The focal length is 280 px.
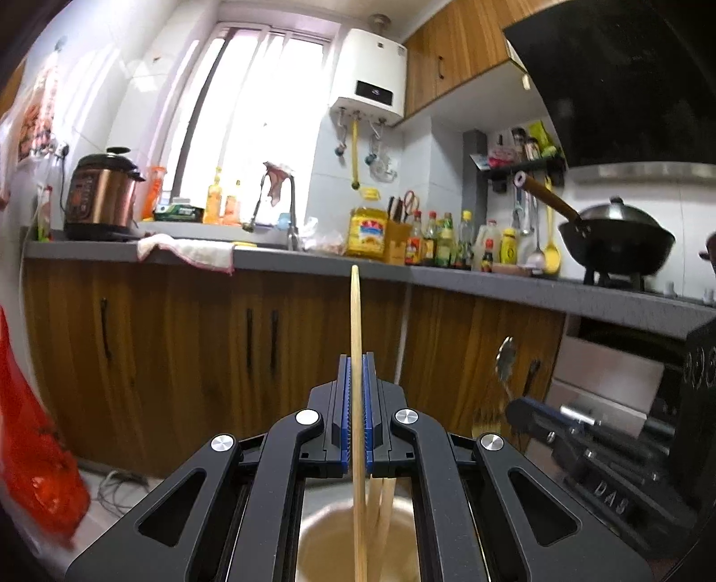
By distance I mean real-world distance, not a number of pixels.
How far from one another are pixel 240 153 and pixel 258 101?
331 mm

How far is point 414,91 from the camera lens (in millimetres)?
1052

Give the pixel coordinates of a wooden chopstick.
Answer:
(355, 314)

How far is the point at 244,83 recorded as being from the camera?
1.071m

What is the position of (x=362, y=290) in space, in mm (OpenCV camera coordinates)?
(12, -14, 737)

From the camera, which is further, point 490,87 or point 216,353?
point 490,87

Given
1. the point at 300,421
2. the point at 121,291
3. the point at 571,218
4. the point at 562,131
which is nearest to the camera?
the point at 300,421

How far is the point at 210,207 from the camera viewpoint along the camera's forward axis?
103.7 cm

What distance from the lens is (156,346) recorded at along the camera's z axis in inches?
21.08

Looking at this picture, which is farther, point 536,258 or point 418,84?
point 418,84

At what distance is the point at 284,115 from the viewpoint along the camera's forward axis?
1.152 meters

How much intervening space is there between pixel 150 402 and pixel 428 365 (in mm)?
755

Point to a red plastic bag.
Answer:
(31, 457)

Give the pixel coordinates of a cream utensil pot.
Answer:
[331,542]

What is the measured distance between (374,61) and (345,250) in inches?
40.36

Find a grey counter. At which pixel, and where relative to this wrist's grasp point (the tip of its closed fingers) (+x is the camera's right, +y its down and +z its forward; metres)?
(313, 264), offset (-0.105, -0.109, 0.517)

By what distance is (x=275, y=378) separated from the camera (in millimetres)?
674

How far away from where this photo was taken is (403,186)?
4.279 feet

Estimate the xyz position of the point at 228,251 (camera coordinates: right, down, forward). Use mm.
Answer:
(-287, -99, 558)

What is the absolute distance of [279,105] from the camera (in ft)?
3.745

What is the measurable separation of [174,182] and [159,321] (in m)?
0.898
